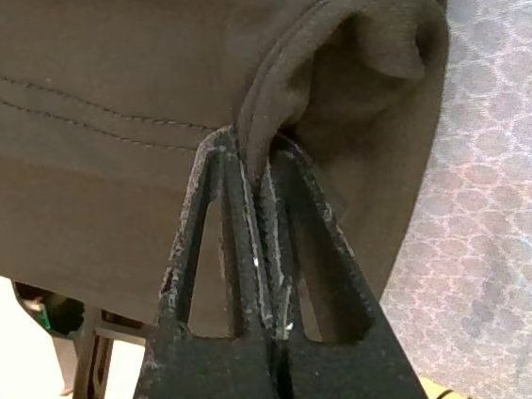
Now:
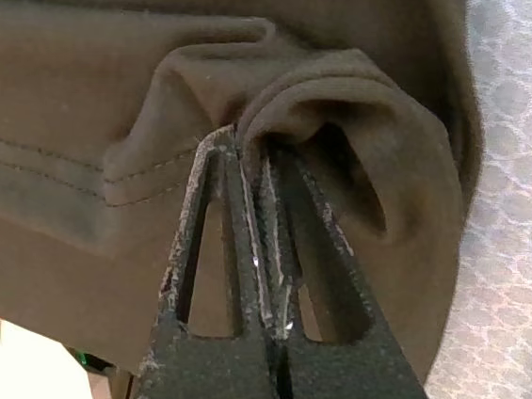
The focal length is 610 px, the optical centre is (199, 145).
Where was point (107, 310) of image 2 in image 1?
[62, 236]
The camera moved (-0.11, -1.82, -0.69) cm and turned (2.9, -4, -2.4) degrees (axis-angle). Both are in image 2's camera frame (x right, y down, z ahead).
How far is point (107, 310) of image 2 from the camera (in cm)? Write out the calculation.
Same point in image 1: (62, 236)
Lens distortion: small
Without the rotation = (62, 236) rotated by (-2.9, 4, 2.4) degrees = (101, 261)
Disparity in y = 261 - 310 = -49 px
Pixels from centre = 261 - 145 = 116 px
Depth = (focal length * move down - pixels from centre * move ahead) / disparity = (610 * (-1.82) - 116 * (-0.69)) / (-49) = (-1110.2 - (-80.04)) / (-49) = -1030.16 / (-49) = 21.0 cm
